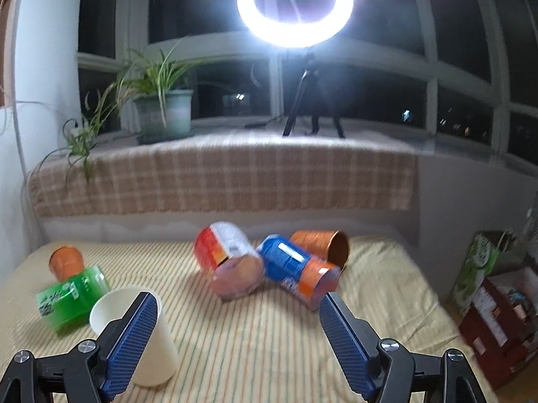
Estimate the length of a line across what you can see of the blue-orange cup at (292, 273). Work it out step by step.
Physical span: about 5.9 cm
Edges: (283, 287), (308, 252)
Span in the image = sqrt((308 - 283)^2 + (287 - 252)^2) = 43 px
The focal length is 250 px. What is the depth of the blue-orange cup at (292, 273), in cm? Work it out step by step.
Distance = focal length * physical span / span in the image = 250 * 5.9 / 43 = 34.3 cm
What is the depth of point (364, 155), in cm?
41.3
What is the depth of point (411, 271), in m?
0.357
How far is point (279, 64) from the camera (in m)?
0.951
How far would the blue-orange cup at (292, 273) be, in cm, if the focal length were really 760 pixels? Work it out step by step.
Distance = focal length * physical span / span in the image = 760 * 5.9 / 43 = 104.3 cm
